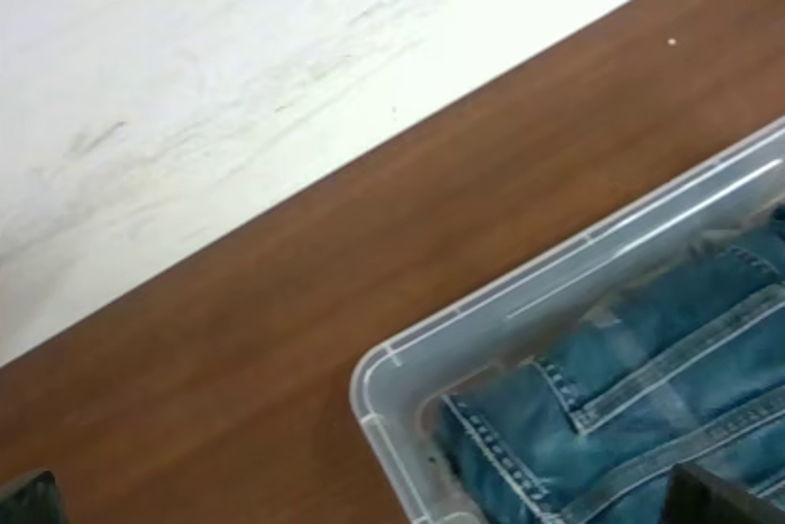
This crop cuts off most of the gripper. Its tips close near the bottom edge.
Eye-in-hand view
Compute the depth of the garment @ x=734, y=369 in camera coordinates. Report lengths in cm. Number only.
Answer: 32.6
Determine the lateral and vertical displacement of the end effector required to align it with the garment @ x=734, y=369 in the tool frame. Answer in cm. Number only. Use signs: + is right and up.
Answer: (+19.7, -11.3)
